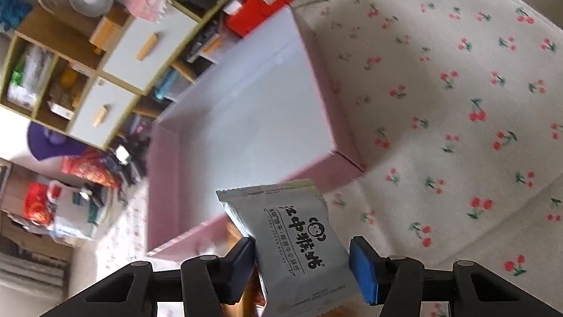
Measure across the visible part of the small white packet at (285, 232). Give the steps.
Actual span ≈ 5.6 cm
Endpoints: (269, 185), (314, 316)
Apparent span = √((314 - 269)² + (316 - 185)²) = 139 px
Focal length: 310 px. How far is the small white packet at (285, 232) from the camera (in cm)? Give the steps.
Distance = focal length · actual span / apparent span = 310 · 5.6 / 139 = 12.5 cm
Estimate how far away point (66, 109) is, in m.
1.01
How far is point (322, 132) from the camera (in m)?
0.27
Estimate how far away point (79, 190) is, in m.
1.54
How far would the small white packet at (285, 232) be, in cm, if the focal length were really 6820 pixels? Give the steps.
Distance = focal length · actual span / apparent span = 6820 · 5.6 / 139 = 274.8 cm
